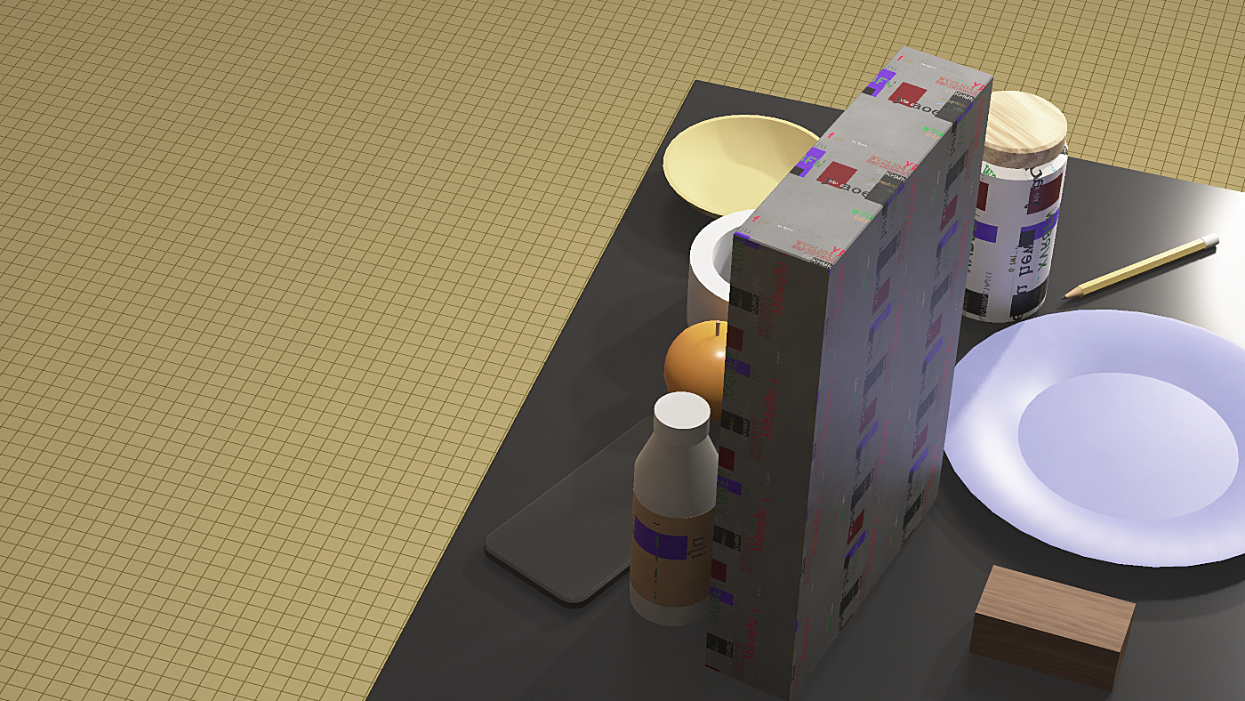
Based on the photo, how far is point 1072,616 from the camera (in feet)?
5.190

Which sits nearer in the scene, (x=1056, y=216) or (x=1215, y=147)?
(x=1056, y=216)

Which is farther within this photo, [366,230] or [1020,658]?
[366,230]

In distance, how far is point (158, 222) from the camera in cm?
313.3

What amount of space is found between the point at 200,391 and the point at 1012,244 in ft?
4.377

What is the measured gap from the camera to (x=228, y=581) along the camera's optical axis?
2.718 meters

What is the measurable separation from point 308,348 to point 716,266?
4.028ft

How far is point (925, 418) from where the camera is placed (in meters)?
1.613

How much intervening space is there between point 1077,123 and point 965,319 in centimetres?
154.7

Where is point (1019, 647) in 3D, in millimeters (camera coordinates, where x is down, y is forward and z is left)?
(163, 1586, -219)

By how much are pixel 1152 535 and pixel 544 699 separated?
371mm

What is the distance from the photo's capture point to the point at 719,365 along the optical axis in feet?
5.599

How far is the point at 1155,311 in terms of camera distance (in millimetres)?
1836

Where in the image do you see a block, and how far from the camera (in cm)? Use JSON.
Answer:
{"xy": [1052, 628], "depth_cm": 157.4}

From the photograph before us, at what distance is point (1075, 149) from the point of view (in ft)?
10.766

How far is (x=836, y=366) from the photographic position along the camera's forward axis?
1435 millimetres

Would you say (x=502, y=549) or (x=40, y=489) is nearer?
(x=502, y=549)

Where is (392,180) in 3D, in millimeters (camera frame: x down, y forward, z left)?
(-189, 3203, 256)

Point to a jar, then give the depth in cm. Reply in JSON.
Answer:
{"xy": [1016, 208], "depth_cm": 175.6}
